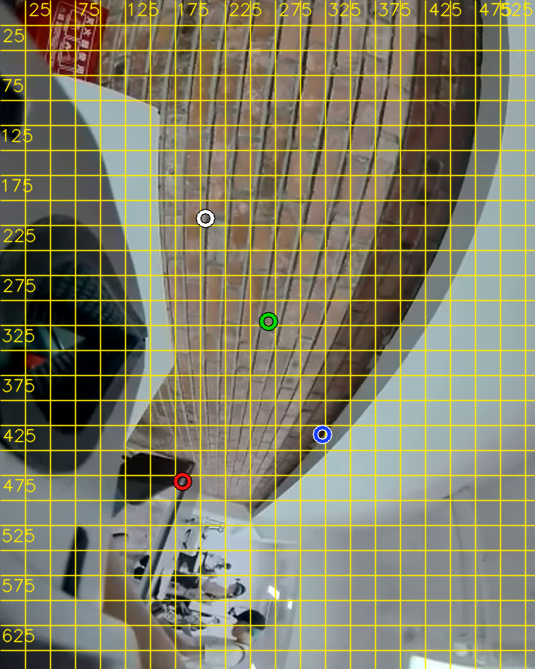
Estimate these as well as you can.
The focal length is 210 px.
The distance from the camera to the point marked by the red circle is 138.9cm.
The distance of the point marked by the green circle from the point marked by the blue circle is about 67.2cm.
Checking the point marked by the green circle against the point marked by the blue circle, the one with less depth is the point marked by the green circle.
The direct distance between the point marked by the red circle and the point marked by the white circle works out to 178.4cm.
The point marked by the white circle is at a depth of 47.4cm.
